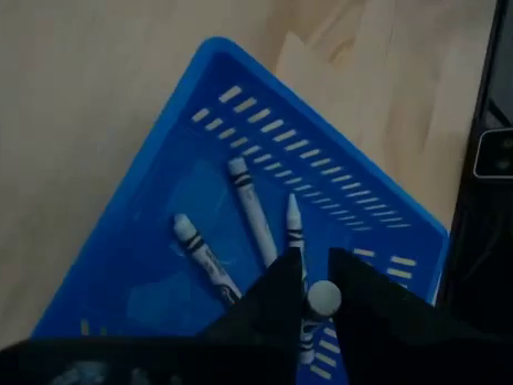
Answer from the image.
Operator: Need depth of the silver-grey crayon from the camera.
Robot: The camera is separated from the silver-grey crayon by 8.6 cm.
